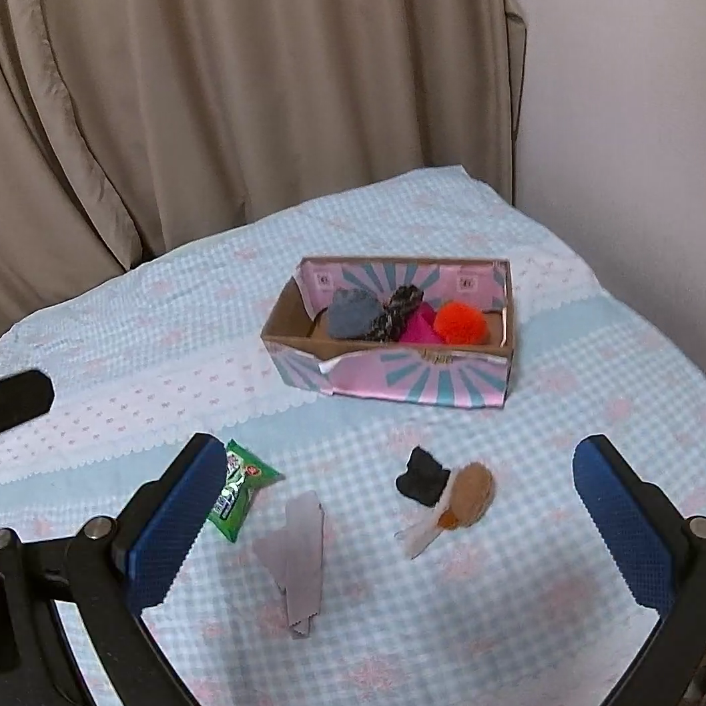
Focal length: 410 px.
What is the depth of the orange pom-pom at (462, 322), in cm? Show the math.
Actual size ~ 6.8 cm
Endpoints: (434, 322), (486, 322)
Size in the image = 486 - 434 = 52 px
Depth = focal length * actual size / size in the image = 410 * 6.8 / 52 = 53.6 cm
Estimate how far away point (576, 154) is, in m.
0.78
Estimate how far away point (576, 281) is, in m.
0.64
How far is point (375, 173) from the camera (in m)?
1.01
